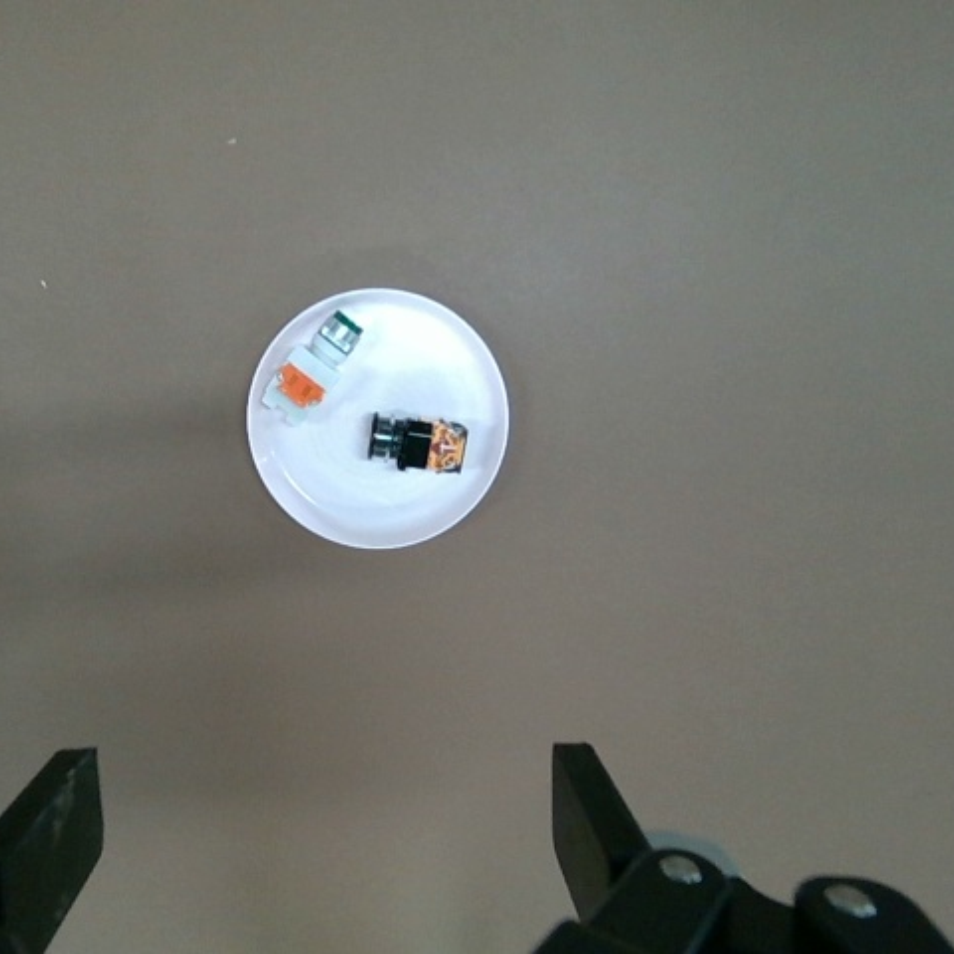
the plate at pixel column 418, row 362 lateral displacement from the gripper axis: right 4.4 cm
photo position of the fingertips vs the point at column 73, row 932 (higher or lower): higher
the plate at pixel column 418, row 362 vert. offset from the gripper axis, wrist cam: up 9.8 cm
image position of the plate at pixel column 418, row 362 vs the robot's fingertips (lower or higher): higher
